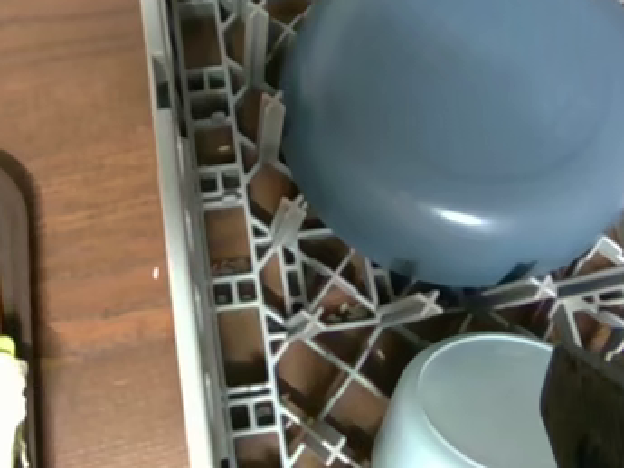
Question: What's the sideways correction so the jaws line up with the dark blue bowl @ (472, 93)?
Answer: Approximately 10.8cm to the right.

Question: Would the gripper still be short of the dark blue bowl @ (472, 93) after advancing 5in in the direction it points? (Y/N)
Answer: Y.

